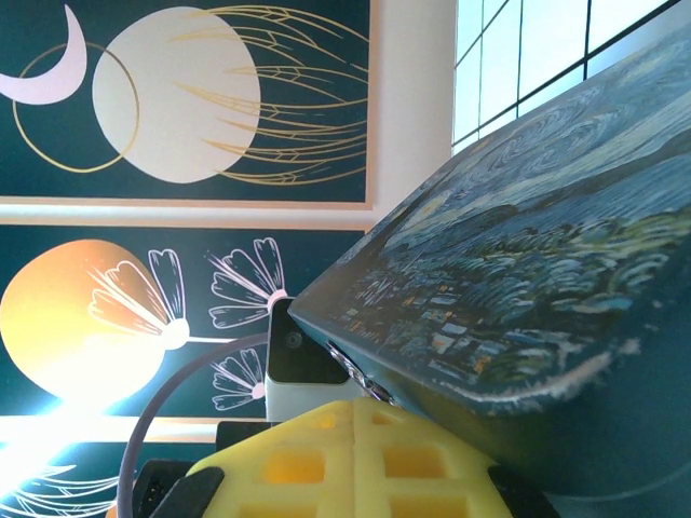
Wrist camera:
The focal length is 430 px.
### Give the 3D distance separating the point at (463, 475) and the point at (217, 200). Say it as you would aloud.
Twenty-five inches.

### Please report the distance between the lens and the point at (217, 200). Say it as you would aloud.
Twenty-six inches.

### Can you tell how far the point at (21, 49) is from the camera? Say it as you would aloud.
Twenty-four inches.

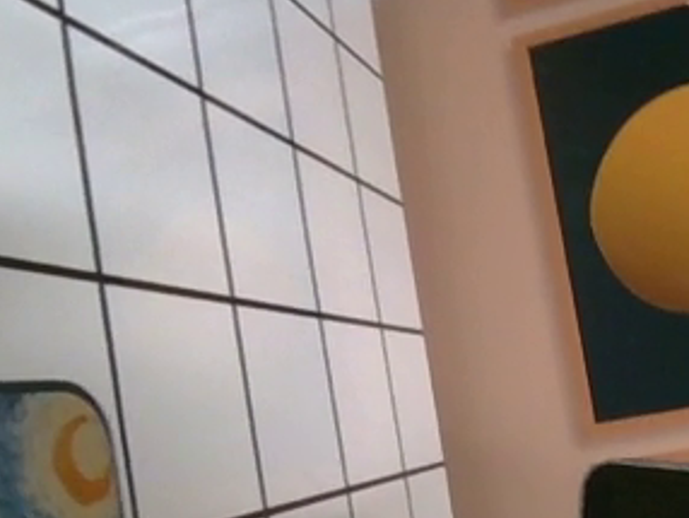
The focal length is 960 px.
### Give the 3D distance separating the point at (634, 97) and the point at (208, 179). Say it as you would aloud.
Sixteen inches.

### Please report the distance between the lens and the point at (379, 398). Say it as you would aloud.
Twenty-four inches.

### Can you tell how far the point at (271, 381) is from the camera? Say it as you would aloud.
Nineteen inches.

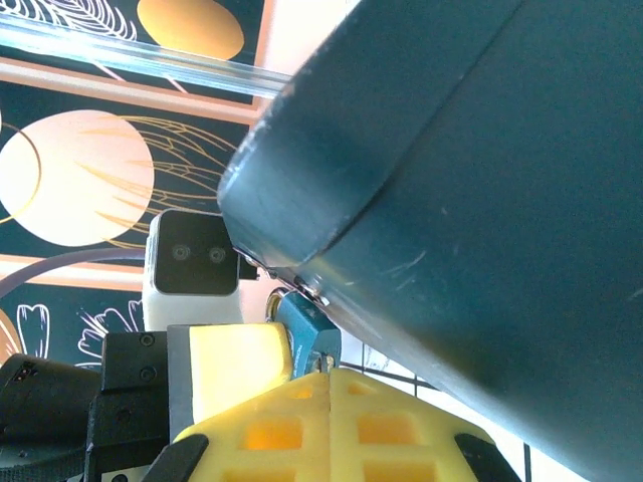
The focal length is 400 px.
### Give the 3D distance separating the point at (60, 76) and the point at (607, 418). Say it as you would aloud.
Thirty-five inches.

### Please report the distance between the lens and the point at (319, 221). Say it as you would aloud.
Three inches.

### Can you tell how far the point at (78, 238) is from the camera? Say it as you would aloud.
Twenty-seven inches.

